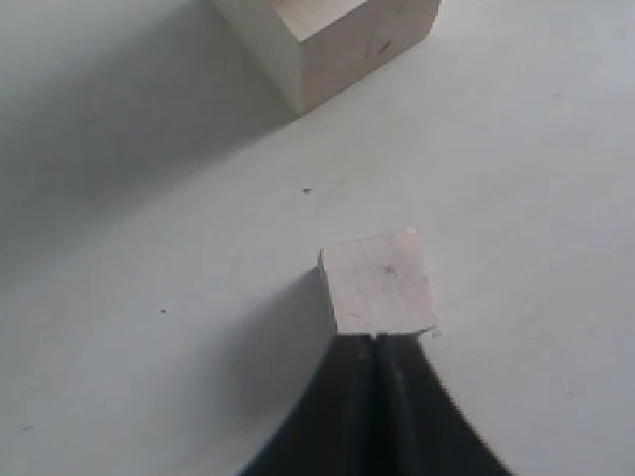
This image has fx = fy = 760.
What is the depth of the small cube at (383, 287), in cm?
30.1
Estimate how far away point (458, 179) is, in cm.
35.4
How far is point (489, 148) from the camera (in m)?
0.360
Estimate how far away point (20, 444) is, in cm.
30.6
